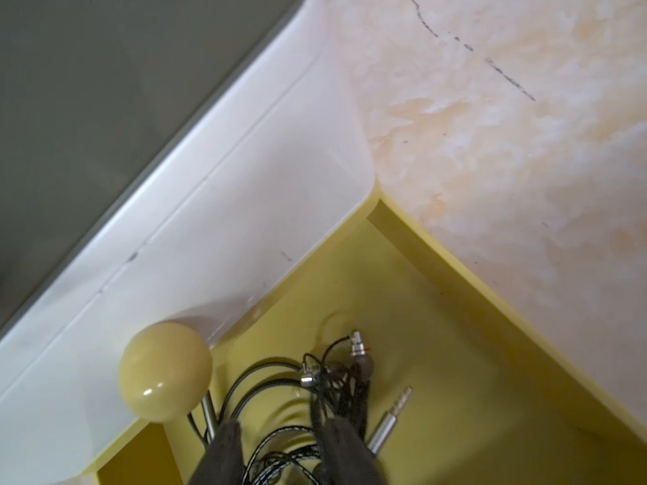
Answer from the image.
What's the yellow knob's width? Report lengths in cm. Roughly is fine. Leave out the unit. 3
